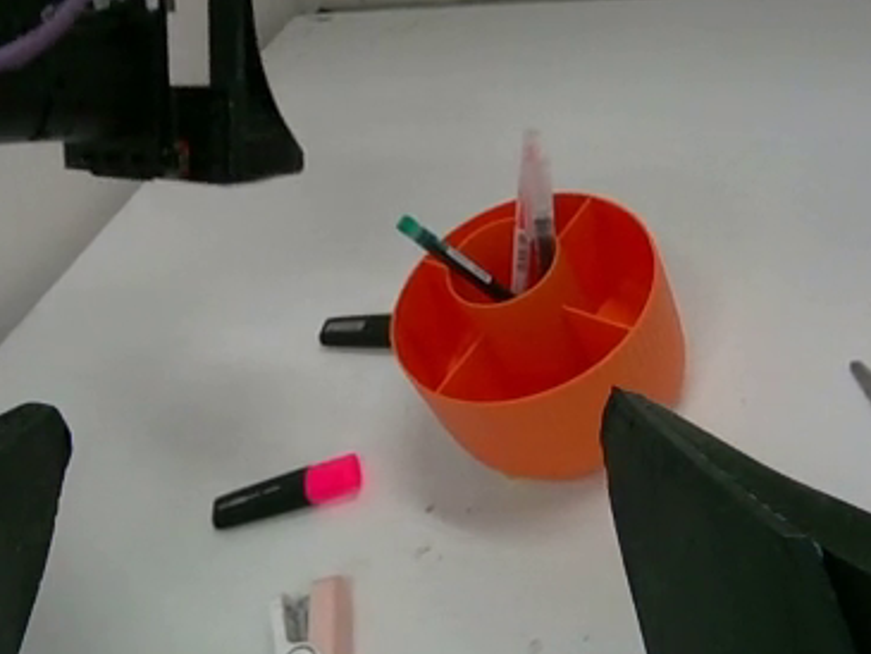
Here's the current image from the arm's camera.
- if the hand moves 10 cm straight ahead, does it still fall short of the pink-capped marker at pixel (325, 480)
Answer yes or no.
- Yes
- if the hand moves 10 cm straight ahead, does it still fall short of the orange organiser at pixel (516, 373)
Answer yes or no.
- Yes
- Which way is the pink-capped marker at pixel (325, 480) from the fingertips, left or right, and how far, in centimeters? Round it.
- 2 cm to the left
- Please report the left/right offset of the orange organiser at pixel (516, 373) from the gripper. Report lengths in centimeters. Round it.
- 9 cm to the right
